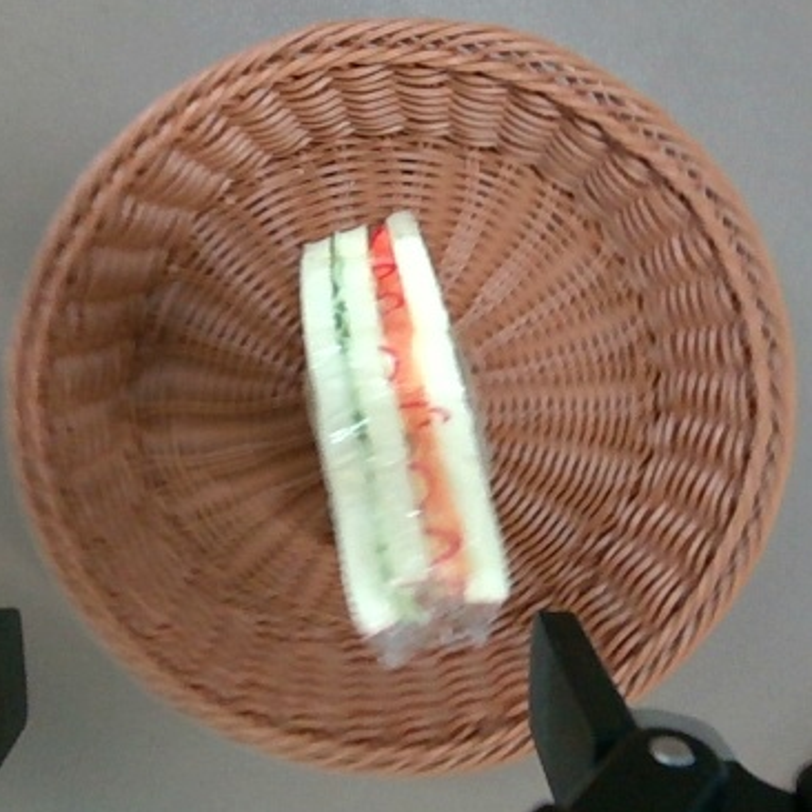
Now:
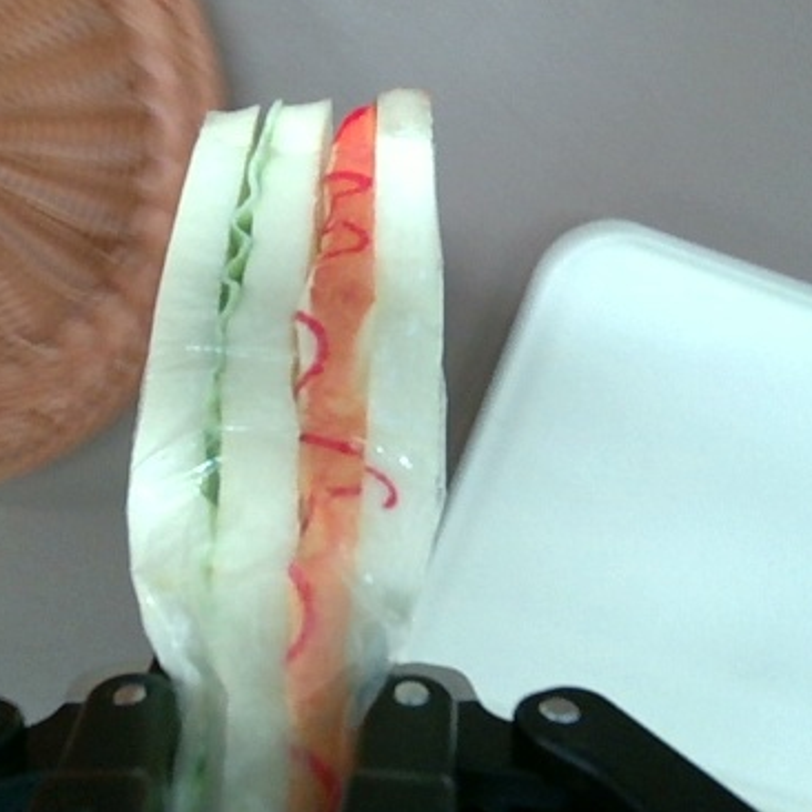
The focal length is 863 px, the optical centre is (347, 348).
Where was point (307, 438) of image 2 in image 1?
out of view
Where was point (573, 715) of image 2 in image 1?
on the gripper
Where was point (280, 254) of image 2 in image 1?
out of view
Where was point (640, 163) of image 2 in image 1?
out of view
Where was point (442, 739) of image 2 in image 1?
on the gripper
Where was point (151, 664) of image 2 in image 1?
on the gripper
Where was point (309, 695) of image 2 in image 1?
out of view
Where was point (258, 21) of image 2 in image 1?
hidden
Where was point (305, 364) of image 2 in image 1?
out of view
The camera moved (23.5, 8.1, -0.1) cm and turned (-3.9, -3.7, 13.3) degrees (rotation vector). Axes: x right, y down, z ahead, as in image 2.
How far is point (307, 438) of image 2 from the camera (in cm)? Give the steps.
Same point in image 1: out of view, so can't triangulate
Estimated depth ≈ 12.0 cm
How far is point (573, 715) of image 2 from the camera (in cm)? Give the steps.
Same point in image 1: it moves with the camera, so can't triangulate
Estimated depth ≈ 10.7 cm
